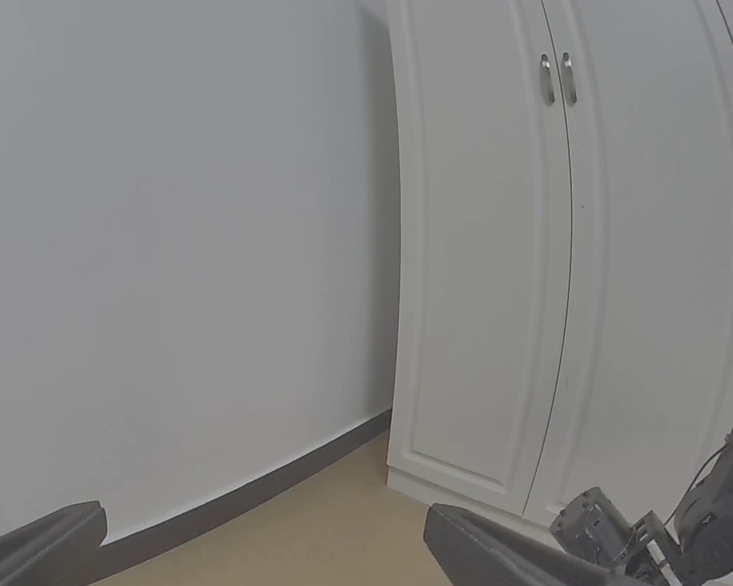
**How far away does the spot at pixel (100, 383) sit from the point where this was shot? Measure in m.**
Somewhere near 0.495 m.

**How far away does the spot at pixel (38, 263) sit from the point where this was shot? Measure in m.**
Somewhere near 0.406 m.

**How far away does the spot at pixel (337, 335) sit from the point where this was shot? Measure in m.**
Somewhere near 1.068 m.

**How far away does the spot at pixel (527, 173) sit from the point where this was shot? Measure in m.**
Somewhere near 0.756 m.

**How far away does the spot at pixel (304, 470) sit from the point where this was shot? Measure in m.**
Somewhere near 0.978 m.

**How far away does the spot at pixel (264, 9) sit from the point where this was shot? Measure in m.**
Somewhere near 0.781 m.

